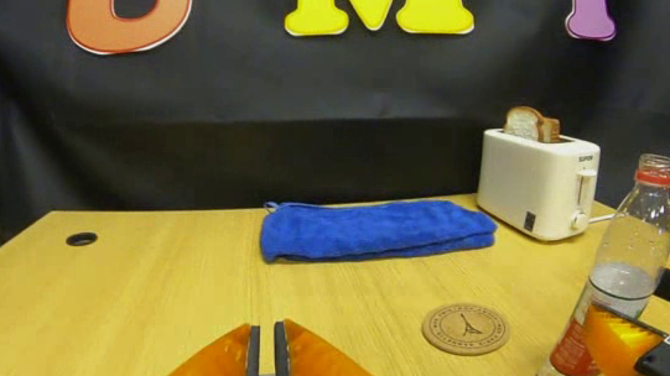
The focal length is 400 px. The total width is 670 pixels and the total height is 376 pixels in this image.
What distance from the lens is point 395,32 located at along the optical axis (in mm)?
640

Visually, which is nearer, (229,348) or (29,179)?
(229,348)

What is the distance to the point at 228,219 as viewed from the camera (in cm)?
66.4

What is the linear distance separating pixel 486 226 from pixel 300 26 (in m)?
0.478

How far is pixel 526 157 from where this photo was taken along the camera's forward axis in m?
0.551

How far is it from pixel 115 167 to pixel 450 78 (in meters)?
0.645

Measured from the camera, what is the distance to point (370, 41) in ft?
2.112

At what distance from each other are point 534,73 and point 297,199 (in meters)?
0.530

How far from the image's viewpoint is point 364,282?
471 mm

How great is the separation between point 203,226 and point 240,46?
0.359 m

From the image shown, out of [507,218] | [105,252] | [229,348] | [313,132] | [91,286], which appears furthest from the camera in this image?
[313,132]

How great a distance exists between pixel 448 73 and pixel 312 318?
0.515 meters

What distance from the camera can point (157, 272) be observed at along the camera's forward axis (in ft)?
1.529

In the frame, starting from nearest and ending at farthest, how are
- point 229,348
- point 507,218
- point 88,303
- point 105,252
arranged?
point 229,348
point 88,303
point 105,252
point 507,218

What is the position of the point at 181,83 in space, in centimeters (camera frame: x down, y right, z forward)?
(-20.8, -26.5, 63.3)

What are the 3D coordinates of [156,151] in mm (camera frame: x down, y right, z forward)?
(-73, -321, 661)

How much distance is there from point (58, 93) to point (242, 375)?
2.443 ft

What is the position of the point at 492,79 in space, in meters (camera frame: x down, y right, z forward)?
(-0.216, 0.296, 0.664)

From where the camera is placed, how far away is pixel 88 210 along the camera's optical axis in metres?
0.698

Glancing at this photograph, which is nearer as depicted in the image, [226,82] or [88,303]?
[88,303]

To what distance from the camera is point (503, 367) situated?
30.1 centimetres

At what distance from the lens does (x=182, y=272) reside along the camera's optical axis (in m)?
0.474

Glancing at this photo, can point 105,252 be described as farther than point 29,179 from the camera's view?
No
